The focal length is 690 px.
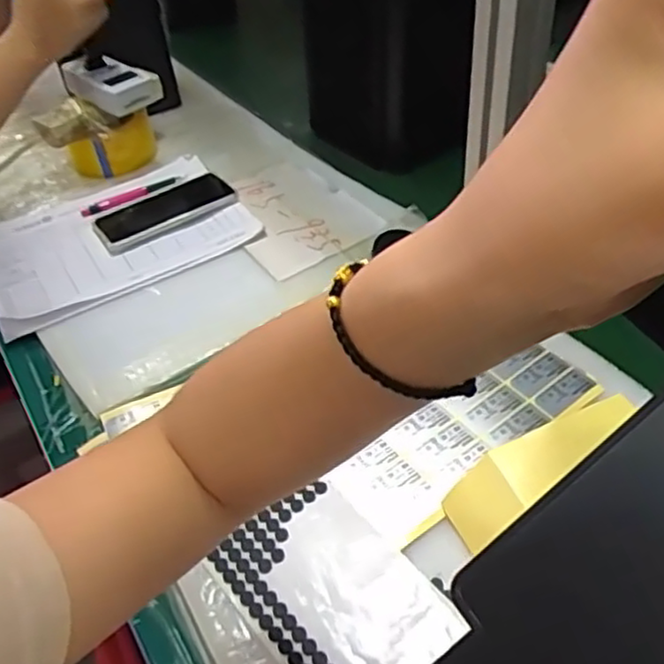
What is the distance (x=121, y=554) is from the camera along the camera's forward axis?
309 mm

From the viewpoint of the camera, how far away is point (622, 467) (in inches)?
5.36

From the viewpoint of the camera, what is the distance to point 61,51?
32.34 inches

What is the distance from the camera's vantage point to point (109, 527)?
1.000 feet

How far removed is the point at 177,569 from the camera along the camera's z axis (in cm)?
32.1

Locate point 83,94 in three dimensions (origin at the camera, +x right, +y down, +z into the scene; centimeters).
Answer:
(-32.2, -30.7, 89.8)

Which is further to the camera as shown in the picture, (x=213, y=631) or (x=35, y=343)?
(x=35, y=343)

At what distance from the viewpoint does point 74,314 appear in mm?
706

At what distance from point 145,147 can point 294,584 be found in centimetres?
65.4

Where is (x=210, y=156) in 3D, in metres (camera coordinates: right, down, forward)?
(-0.160, -0.230, 0.911)

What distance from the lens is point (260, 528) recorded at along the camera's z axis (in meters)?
0.512

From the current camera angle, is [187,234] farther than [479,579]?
Yes

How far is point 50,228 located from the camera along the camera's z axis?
0.824 m

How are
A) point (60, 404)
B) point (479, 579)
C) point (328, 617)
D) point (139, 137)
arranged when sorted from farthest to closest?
point (139, 137), point (60, 404), point (328, 617), point (479, 579)

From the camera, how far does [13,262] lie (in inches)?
31.11

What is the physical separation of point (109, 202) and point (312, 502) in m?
0.506

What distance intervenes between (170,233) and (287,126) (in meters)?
0.321

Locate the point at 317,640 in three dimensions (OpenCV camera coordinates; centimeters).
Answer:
(-0.9, 20.0, 45.0)

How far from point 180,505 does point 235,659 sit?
19.6 cm

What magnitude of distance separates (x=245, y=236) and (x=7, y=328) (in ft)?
0.852

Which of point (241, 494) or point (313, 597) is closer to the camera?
point (241, 494)

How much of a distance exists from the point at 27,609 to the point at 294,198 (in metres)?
0.636

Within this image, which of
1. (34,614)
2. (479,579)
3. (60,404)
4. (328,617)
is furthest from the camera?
(60,404)
